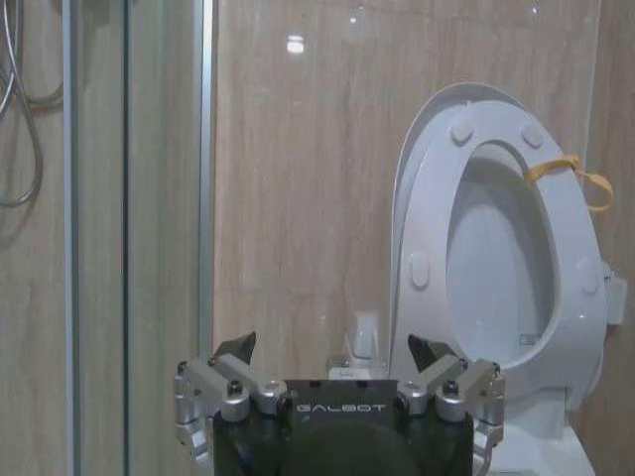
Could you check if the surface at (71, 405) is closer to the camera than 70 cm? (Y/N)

Y

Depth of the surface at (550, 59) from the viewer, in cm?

about 90.2 cm

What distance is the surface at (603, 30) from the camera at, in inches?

about 34.9 in

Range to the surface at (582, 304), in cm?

about 52.3 cm

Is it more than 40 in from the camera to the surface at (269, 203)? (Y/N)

N

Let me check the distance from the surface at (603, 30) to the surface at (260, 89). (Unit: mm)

about 967 mm

